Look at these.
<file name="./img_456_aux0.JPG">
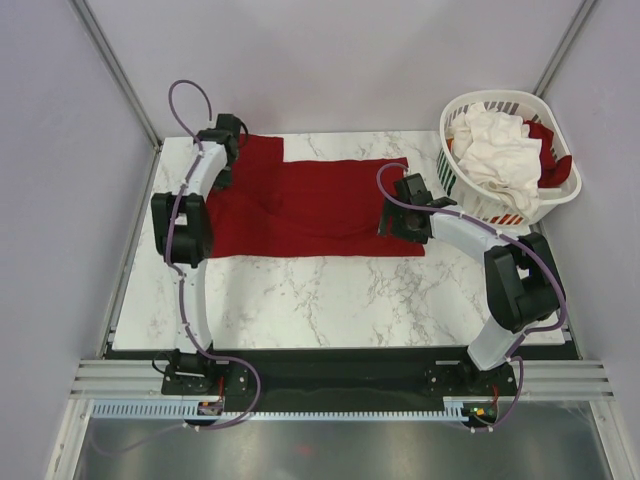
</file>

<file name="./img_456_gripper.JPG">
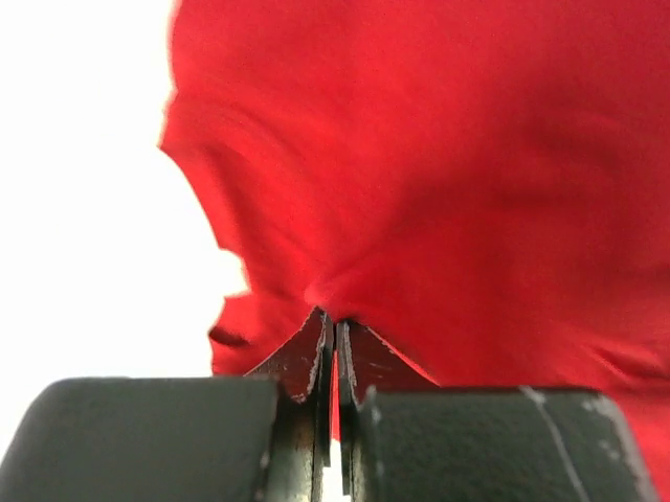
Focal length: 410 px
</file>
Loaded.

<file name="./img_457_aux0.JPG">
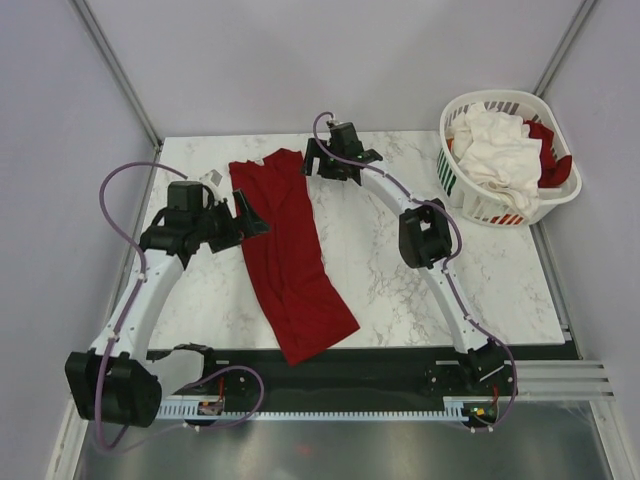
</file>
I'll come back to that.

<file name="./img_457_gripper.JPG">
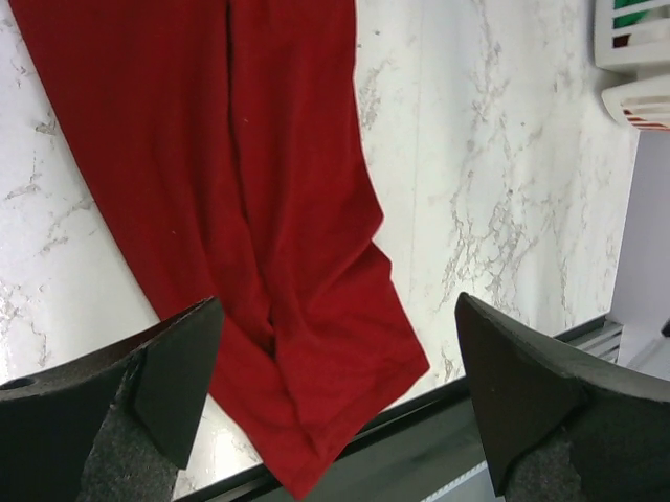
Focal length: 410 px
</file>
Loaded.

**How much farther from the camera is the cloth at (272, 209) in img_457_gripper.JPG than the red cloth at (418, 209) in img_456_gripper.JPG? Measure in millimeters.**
124 mm

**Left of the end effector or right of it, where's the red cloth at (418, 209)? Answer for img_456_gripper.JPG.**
Right

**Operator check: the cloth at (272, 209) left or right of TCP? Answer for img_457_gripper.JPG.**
Left

